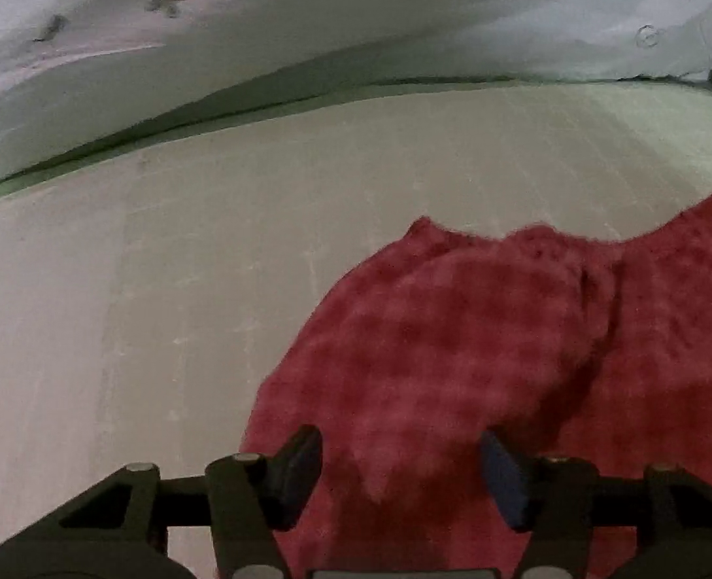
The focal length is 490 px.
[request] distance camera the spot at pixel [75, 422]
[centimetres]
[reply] 21.5 cm
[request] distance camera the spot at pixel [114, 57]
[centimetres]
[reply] 33.1 cm
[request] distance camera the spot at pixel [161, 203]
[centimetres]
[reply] 33.8 cm
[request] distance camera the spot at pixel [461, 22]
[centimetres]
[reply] 39.1 cm
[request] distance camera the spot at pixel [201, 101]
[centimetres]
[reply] 39.4 cm
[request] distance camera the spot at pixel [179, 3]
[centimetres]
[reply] 31.9 cm
